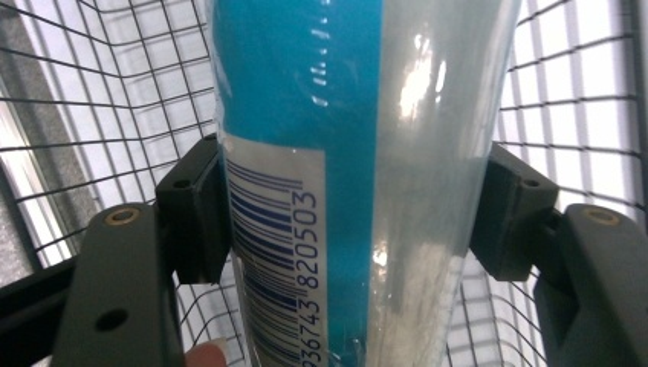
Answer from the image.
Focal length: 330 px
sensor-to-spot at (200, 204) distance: 7.9cm
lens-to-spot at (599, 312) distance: 5.7cm
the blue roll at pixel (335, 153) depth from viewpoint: 6.5cm
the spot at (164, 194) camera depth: 7.7cm
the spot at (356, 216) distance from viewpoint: 6.9cm
